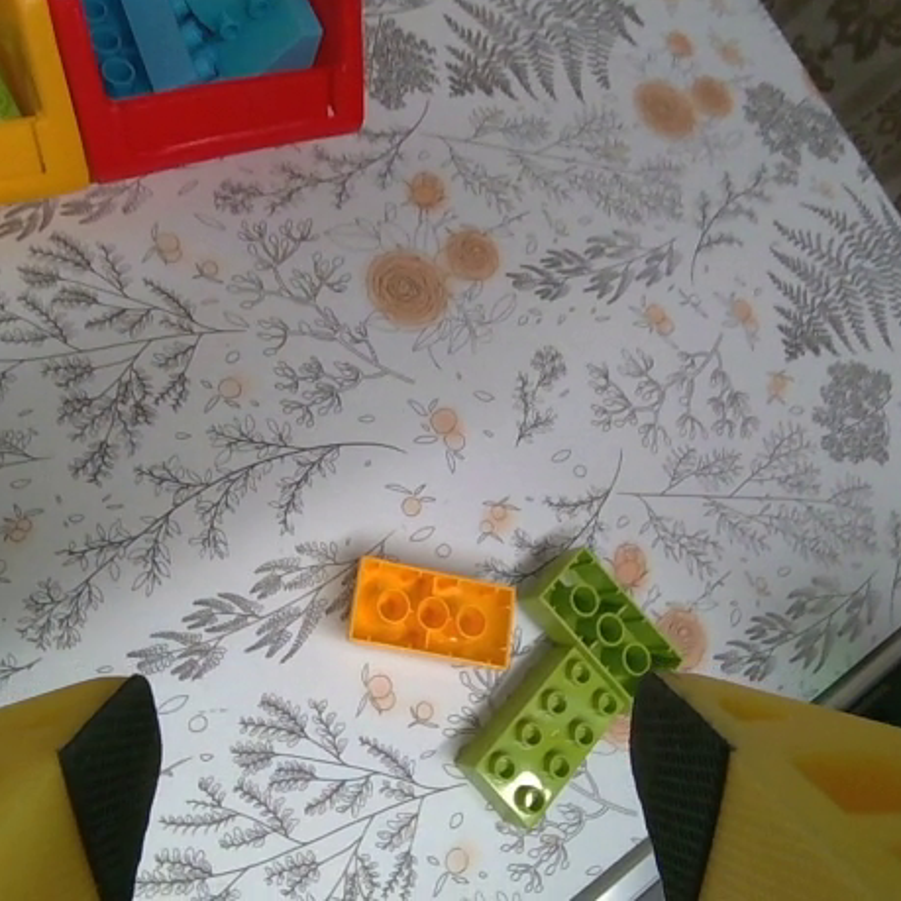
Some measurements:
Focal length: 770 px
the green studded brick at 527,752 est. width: 36 millimetres.
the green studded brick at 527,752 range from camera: 286 millimetres.
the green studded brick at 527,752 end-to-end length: 67 millimetres.
